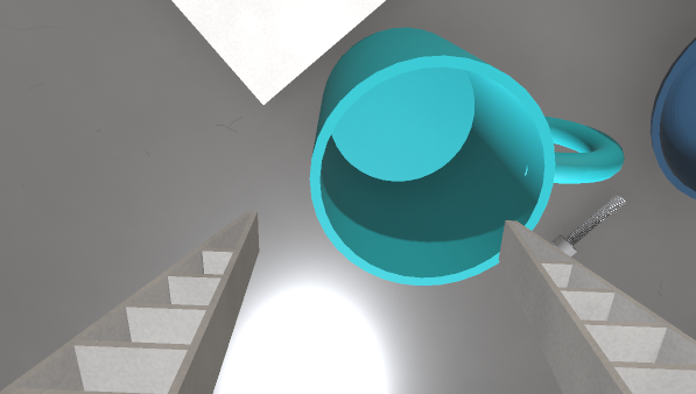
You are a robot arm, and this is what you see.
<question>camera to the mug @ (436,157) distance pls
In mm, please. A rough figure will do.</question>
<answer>~243 mm.</answer>
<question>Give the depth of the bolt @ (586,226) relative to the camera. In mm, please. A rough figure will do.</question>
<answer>~252 mm.</answer>
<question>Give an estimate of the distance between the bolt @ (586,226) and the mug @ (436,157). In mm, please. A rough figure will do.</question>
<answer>~81 mm.</answer>
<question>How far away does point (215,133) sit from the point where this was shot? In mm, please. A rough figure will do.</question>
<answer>~241 mm.</answer>
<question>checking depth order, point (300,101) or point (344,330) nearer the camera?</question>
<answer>Point (300,101).</answer>
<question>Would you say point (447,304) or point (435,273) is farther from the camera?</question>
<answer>Point (447,304).</answer>
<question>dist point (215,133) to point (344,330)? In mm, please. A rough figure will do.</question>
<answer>~126 mm.</answer>
